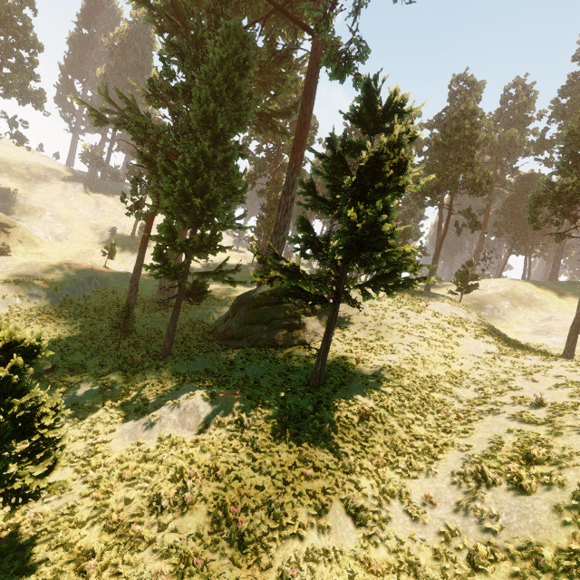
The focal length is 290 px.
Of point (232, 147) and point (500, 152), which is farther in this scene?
point (500, 152)

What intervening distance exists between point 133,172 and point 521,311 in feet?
217

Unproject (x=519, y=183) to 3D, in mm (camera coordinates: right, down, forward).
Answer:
(46095, -21366, 58188)

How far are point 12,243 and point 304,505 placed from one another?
59272 millimetres

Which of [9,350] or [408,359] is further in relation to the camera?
[408,359]

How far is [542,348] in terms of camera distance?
28562 millimetres

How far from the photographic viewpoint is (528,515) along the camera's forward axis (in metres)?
8.05

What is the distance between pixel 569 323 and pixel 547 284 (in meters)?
14.3

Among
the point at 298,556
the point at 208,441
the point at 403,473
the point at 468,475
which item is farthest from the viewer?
the point at 208,441

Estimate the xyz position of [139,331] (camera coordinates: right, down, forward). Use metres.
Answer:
(-13.94, 3.81, 26.80)

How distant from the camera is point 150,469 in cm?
1031

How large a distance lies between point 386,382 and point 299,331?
8330 mm

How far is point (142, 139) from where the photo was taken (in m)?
27.5

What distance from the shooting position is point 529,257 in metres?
59.4

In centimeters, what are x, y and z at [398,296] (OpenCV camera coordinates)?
(1176, 74, 3148)

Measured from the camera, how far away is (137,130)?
81.6 ft

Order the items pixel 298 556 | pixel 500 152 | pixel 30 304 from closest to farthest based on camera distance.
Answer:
pixel 298 556
pixel 30 304
pixel 500 152

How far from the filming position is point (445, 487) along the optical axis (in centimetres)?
998

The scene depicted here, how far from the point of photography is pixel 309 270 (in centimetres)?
6862

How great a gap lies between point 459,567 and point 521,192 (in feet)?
230

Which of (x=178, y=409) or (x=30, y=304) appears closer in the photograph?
(x=178, y=409)

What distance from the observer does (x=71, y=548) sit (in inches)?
294

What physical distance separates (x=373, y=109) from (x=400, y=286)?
949cm
